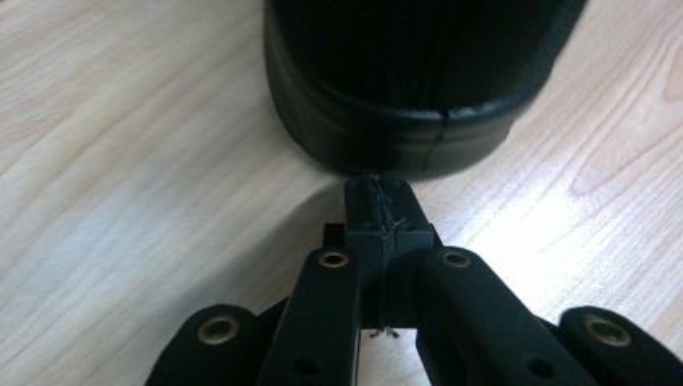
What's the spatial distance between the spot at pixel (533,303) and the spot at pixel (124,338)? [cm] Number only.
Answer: 12.7
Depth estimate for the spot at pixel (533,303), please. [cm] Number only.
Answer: 11.3
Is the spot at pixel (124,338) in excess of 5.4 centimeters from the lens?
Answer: yes
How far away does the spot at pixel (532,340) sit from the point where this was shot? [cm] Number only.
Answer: 5.3
